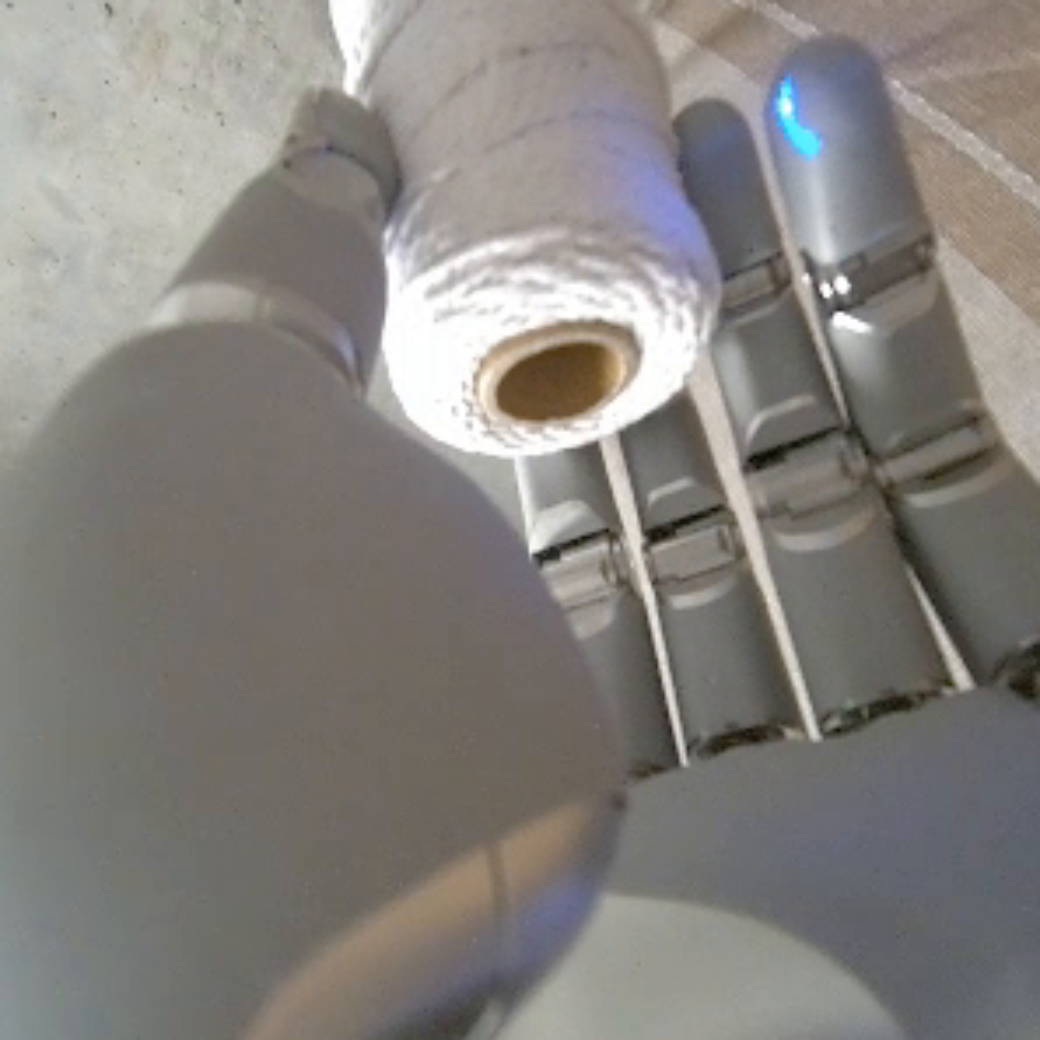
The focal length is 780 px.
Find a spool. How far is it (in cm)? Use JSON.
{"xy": [523, 187], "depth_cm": 10.3}
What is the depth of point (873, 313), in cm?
10.6
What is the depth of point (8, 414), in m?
1.072
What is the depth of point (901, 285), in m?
0.105
